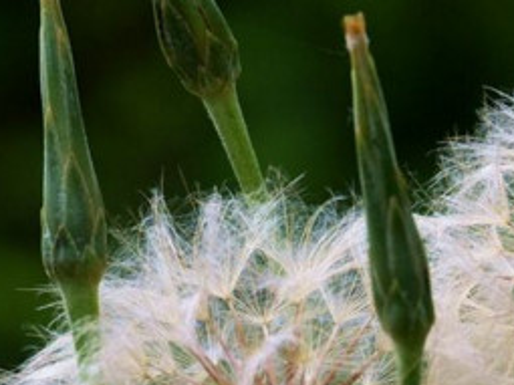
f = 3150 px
**How wide must the gripper open to fit around the stem with ridges at (234, 138)?**
Looks like 5 millimetres.

